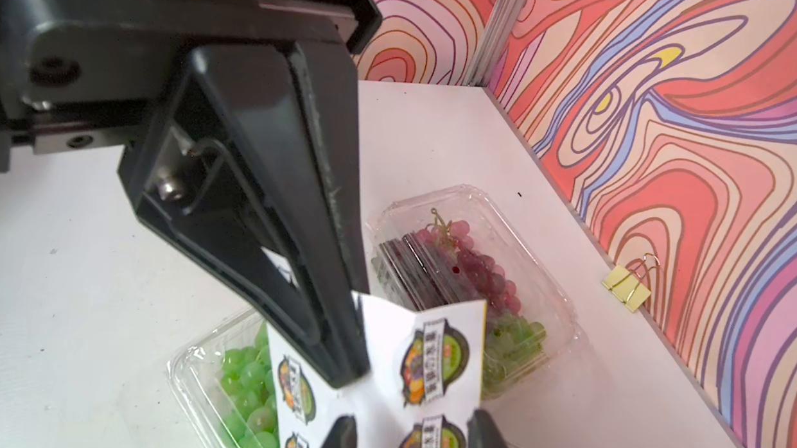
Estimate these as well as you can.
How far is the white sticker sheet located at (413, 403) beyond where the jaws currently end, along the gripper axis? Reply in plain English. Depth-wise, along the approach, the white sticker sheet located at (413, 403) lies in front of the fingers by 1.1 centimeters.
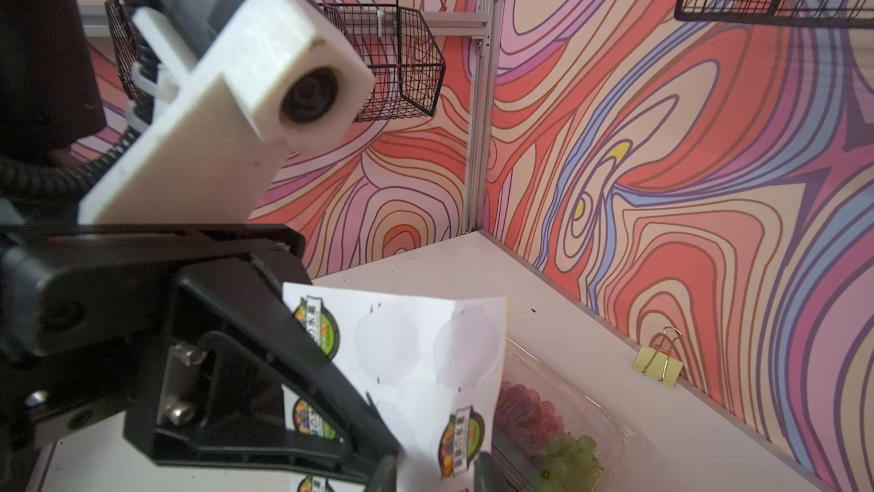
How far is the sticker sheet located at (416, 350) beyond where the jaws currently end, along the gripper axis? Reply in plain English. Depth-wise, along the approach, the sticker sheet located at (416, 350) lies in front of the fingers by 1.6 centimeters.
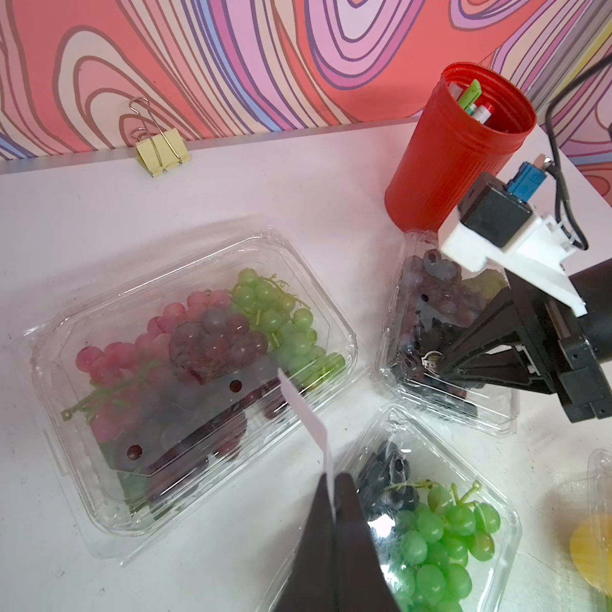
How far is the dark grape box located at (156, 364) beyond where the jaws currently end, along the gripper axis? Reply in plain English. Depth-wise, along the approach, the dark grape box located at (156, 364) lies in front of the fingers by 14.5 centimeters.
